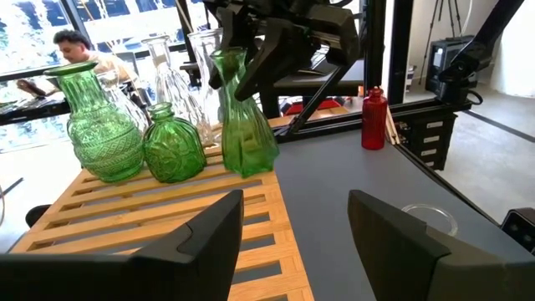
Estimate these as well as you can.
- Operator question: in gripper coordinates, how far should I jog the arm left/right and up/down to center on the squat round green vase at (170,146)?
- To line the gripper up with the squat round green vase at (170,146) in its own frame, it should move 12 centimeters left and 4 centimeters down.
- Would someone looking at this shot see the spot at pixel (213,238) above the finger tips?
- No.
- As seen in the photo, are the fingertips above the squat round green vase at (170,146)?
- No.
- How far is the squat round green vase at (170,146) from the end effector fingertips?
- Approximately 21 centimeters.
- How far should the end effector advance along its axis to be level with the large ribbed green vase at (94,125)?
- About 18 centimeters.
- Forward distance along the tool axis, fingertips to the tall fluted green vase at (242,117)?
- The tall fluted green vase at (242,117) is 17 centimeters ahead.
